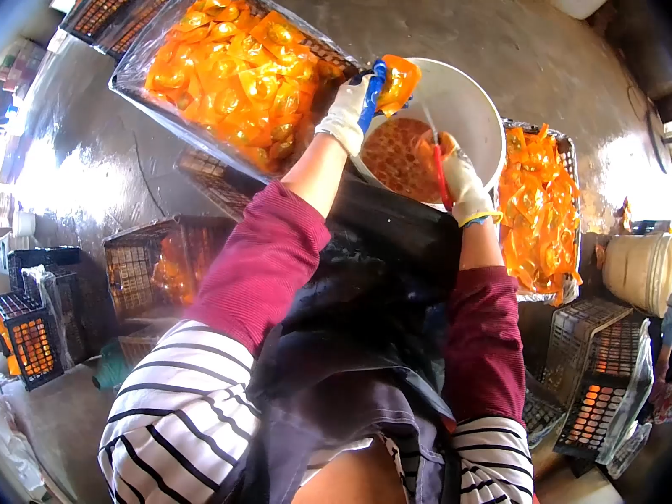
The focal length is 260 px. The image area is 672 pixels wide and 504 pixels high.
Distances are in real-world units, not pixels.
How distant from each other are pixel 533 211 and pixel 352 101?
1.564 ft

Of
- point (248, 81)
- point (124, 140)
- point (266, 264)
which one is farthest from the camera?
point (124, 140)

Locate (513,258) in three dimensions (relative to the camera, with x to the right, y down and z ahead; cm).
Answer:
(43.0, 2.0, 52.1)

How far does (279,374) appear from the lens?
192mm

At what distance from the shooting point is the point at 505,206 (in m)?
0.50

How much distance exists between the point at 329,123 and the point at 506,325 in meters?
0.33

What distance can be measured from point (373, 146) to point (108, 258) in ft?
3.19

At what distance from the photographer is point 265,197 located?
0.28 meters

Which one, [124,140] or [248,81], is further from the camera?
[124,140]

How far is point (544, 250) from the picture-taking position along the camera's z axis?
0.49 metres

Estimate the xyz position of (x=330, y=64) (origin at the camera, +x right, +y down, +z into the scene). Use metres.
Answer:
(-0.008, -0.400, 0.449)

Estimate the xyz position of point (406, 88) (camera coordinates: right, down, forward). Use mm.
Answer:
(104, -232, 307)

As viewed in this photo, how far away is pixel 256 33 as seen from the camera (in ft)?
1.21

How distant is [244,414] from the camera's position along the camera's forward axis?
0.14 metres

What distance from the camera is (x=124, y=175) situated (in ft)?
2.82

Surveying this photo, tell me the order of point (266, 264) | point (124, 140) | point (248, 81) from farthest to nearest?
point (124, 140) > point (248, 81) > point (266, 264)

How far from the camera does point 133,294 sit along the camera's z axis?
0.75m

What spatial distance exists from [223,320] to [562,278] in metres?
0.76

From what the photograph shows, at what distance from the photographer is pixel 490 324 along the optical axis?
9.97 inches

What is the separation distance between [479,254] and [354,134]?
22.1 centimetres

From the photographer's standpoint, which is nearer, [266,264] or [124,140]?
[266,264]

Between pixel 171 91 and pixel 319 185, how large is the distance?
407 millimetres
